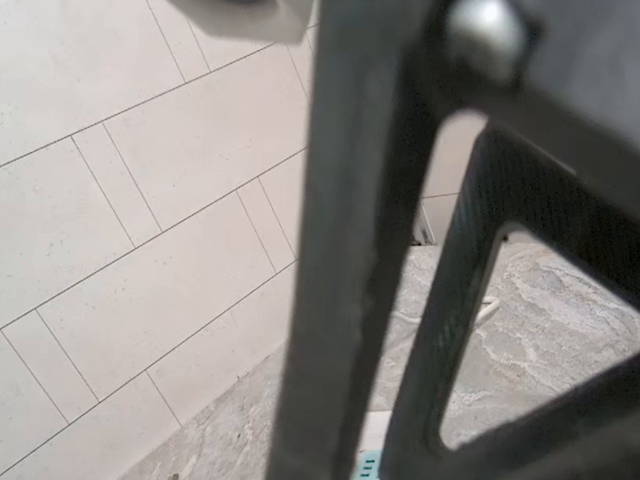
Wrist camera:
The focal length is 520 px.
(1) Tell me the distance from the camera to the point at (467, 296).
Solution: 0.113 m
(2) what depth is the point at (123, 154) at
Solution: 0.626 m
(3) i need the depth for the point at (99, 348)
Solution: 0.602 m
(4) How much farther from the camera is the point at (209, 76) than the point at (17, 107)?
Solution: 0.110 m
